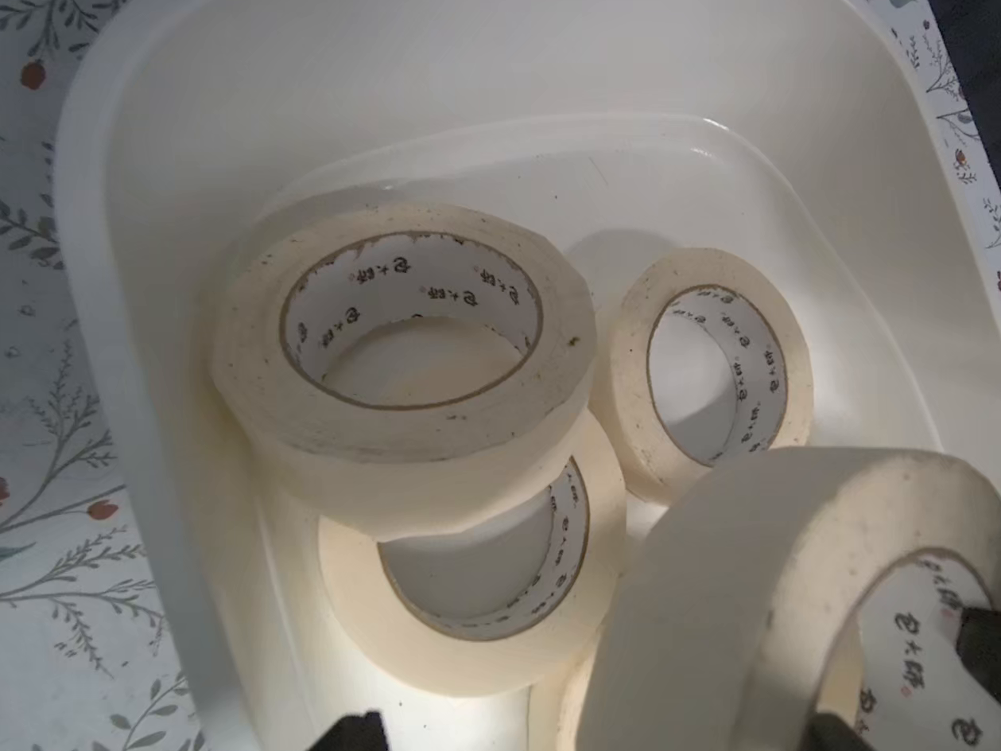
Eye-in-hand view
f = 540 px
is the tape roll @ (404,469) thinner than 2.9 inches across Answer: no
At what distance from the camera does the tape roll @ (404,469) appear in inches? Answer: about 5.9 inches
